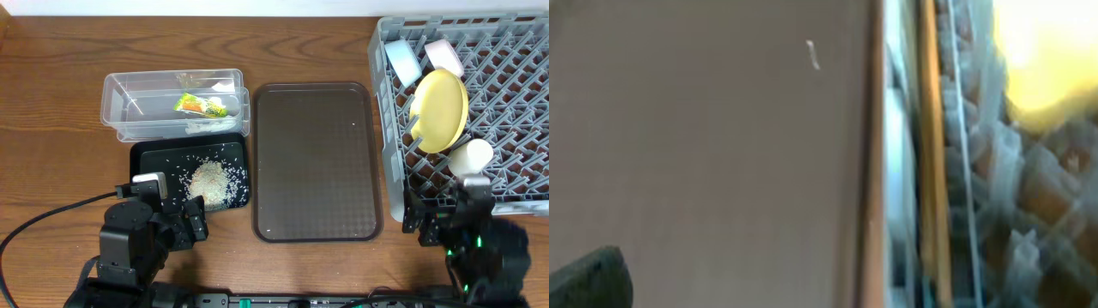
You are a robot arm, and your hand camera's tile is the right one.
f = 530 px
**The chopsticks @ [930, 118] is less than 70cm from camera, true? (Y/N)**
Y

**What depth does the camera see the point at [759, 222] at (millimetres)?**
roughly 343mm

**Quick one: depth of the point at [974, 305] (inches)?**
roughly 11.1in

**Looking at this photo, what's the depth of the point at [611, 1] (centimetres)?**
roughly 46.8cm

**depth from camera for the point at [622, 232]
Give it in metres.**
roughly 0.360m

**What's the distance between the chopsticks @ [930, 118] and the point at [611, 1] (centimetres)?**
roughly 31.0cm

